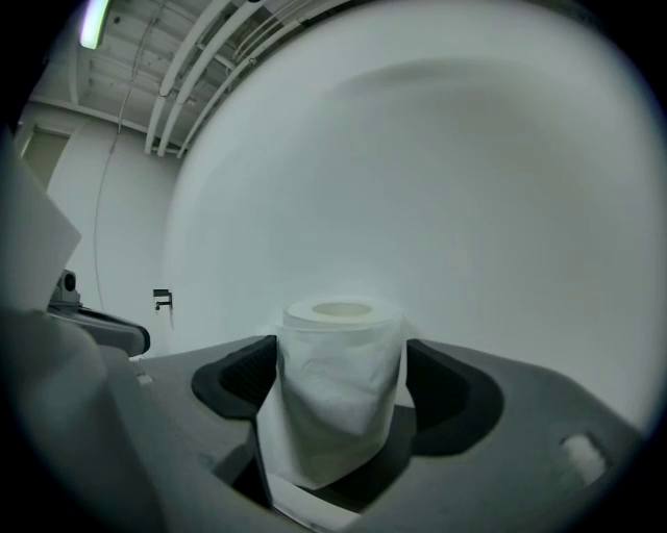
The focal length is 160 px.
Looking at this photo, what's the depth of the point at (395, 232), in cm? Roughly 12.7 cm.
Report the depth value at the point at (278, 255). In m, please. 0.187 m, roughly.
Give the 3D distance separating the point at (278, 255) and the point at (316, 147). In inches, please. 5.9 in or so.
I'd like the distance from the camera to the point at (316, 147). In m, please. Around 0.178 m.
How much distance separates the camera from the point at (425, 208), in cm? About 11.6 cm from the camera.
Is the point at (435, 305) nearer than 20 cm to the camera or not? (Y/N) Y
